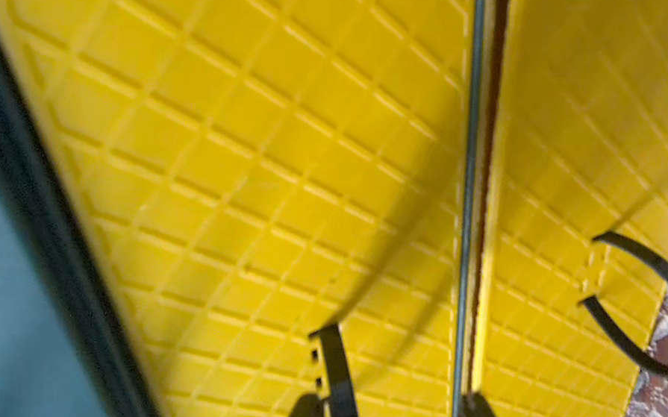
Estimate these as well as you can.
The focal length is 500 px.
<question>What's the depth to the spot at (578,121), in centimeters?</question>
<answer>10.1</answer>
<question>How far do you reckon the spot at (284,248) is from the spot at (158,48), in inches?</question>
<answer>1.6</answer>
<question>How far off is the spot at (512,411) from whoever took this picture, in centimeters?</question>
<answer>15.4</answer>
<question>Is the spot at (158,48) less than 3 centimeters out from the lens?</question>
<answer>No</answer>
